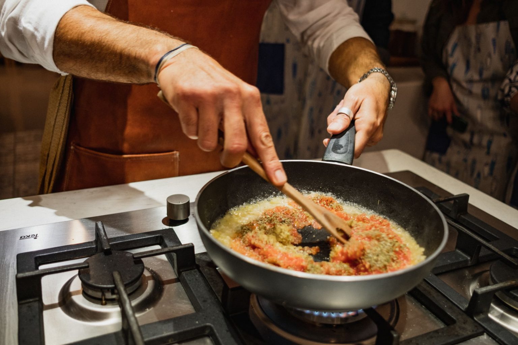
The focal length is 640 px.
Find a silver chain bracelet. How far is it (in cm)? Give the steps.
Pixel: (390, 81)
Opposite edges: (371, 69), (395, 101)
Size in pixels = sqrt((395 - 371)^2 + (101 - 69)^2) = 40 px
Real size: about 6.4 cm
Depth = focal length * real size / size in pixels = 640 * 6.4 / 40 = 102.4 cm
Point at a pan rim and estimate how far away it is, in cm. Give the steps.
Pixel: (316, 275)
Opposite edges: (196, 223), (443, 246)
Size in pixels = sqrt((443 - 196)^2 + (246 - 223)^2) = 248 px
Real size: about 23.4 cm
Depth = focal length * real size / size in pixels = 640 * 23.4 / 248 = 60.4 cm
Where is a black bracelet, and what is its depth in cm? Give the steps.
Pixel: (163, 58)
Opposite edges: (152, 79), (184, 43)
Size in pixels = sqrt((184 - 152)^2 + (79 - 43)^2) = 48 px
Real size: about 5.7 cm
Depth = focal length * real size / size in pixels = 640 * 5.7 / 48 = 76.0 cm
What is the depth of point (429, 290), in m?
0.73
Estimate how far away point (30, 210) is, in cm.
88.2
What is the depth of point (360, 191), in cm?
86.9
